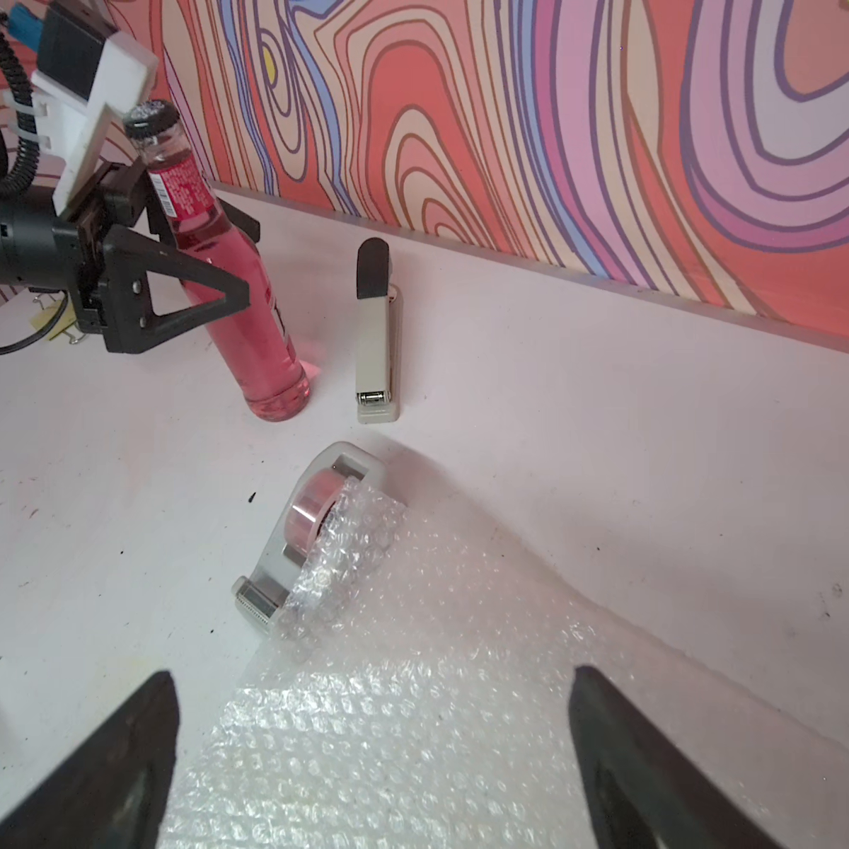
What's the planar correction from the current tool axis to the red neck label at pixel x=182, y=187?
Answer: Left: 4.7 inches, up: 3.1 inches
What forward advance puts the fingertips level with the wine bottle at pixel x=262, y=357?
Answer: Around 10.4 inches
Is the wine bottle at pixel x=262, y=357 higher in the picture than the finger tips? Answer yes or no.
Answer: Yes
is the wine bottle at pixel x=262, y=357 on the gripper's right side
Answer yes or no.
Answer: No
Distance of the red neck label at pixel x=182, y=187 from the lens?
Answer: Around 10.9 inches
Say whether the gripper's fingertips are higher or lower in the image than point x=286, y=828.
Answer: Higher
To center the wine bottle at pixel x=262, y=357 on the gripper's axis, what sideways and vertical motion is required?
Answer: Left: 3.5 inches, down: 1.0 inches
